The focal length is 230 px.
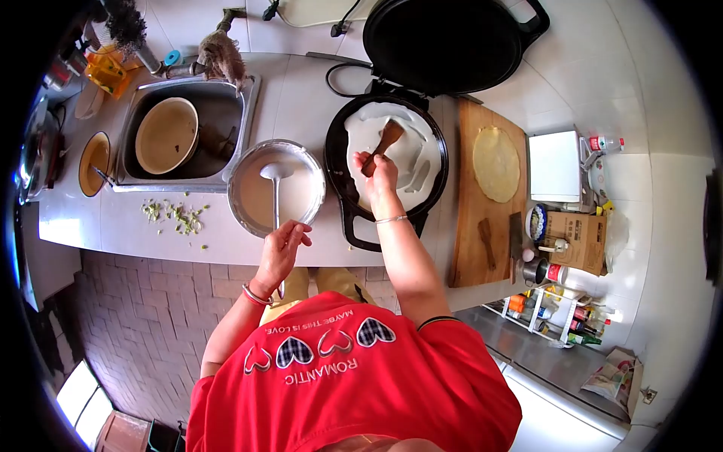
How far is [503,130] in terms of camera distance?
762mm

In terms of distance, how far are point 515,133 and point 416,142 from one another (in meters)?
0.561

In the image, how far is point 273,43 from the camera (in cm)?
44.9

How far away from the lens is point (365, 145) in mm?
550

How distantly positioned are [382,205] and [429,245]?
1.093 ft

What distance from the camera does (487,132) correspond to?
72.3cm

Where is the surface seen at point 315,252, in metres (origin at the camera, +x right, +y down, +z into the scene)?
(-0.136, 0.064, 0.583)

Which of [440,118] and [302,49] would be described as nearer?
[302,49]

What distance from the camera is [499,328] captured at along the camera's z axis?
1323 millimetres

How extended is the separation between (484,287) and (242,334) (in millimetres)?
1315

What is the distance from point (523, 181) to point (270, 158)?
0.970 meters

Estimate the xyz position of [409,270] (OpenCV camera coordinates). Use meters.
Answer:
(0.073, 0.077, 0.403)

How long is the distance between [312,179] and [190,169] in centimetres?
43.4

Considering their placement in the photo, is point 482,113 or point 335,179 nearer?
point 335,179

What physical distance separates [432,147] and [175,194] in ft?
2.370

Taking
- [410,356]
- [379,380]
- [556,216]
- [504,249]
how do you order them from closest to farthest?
[379,380]
[410,356]
[504,249]
[556,216]

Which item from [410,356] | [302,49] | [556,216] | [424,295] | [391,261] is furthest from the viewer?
[556,216]

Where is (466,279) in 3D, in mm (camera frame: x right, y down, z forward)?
(348, 187, 760)

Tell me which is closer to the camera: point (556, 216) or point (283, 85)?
point (283, 85)

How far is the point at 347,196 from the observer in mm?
540

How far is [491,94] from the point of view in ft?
2.196

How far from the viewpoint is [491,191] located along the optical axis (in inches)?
29.18

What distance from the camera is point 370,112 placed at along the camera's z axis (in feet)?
1.794
